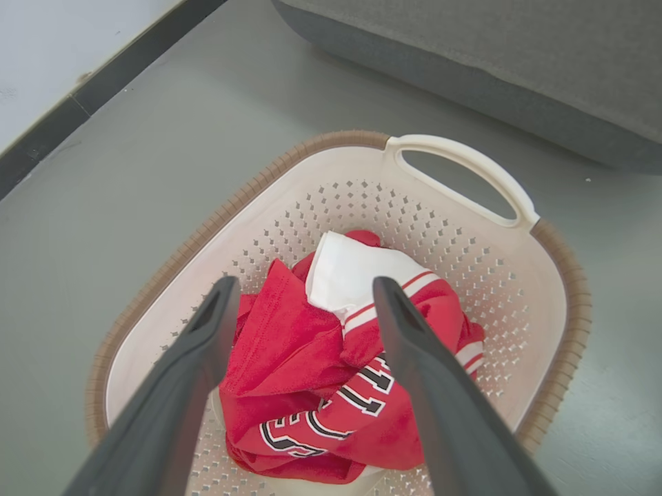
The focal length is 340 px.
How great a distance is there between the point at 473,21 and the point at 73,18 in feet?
1.802

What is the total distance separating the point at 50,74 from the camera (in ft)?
1.542

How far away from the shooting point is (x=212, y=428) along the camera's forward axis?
302 mm

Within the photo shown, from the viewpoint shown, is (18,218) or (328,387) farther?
(18,218)

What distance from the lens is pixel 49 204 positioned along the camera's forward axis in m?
0.491

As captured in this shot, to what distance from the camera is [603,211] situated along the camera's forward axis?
1.341ft

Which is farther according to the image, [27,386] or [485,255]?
[27,386]

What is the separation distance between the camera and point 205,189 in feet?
1.549

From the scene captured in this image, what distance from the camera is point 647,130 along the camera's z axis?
28.2 cm

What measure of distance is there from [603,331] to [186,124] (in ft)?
2.000

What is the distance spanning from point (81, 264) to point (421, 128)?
20.42 inches

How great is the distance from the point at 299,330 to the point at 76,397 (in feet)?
1.116

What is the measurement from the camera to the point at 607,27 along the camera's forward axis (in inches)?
9.50

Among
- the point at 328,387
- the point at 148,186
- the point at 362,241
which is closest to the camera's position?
the point at 328,387

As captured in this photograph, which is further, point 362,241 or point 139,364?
point 362,241

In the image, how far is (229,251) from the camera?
0.891 feet

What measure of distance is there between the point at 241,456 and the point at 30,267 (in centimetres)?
43.5

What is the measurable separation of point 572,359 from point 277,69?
0.539 meters

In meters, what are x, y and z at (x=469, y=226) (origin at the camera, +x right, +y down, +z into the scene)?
(0.107, -0.017, 0.268)

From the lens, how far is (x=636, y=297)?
1.229 ft

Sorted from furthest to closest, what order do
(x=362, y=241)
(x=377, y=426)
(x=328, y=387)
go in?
1. (x=362, y=241)
2. (x=328, y=387)
3. (x=377, y=426)

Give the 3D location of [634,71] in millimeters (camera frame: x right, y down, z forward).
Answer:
(232, -135, 253)

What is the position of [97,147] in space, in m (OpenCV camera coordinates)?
(-0.381, -0.165, 0.519)
